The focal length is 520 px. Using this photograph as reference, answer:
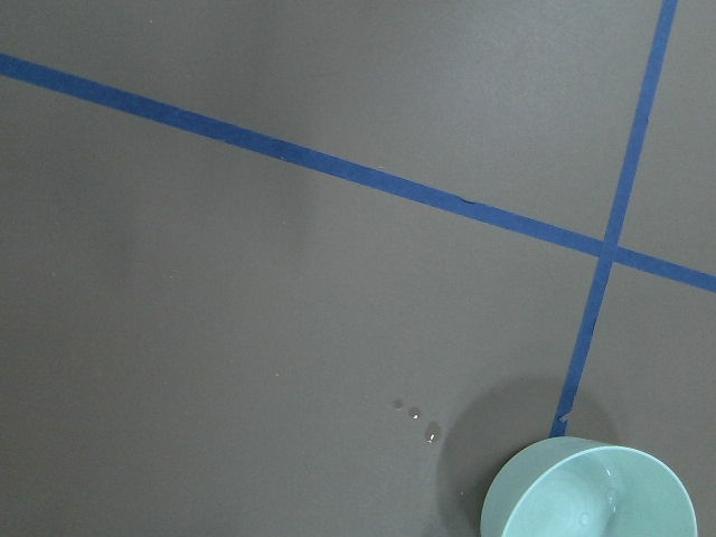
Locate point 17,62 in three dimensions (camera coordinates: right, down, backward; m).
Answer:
(-0.166, -0.102, -0.252)

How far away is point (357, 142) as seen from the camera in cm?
28.2

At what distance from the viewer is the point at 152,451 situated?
274 mm

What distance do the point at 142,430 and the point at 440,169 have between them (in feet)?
0.699

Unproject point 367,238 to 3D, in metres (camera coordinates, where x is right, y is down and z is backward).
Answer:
(0.005, -0.018, -0.287)

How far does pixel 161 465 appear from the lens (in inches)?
10.85

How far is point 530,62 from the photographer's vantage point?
295 mm

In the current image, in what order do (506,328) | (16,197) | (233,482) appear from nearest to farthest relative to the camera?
(16,197) < (233,482) < (506,328)

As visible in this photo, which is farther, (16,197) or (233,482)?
(233,482)

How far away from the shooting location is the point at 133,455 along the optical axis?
273mm

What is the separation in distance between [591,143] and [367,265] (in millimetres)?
150

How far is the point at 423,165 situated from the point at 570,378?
155 mm

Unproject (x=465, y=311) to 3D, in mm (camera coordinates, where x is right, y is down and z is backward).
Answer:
(62, 23, -298)

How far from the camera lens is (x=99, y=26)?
0.257 meters

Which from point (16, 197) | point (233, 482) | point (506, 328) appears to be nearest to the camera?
point (16, 197)

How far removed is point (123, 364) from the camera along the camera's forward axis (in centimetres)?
27.0

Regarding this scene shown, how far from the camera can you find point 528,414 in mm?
309

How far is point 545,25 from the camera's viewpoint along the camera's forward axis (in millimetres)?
295

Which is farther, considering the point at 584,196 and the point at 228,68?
the point at 584,196

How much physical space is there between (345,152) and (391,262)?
0.213 feet

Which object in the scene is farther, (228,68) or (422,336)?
(422,336)

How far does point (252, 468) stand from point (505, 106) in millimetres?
246

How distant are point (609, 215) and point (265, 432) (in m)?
0.235
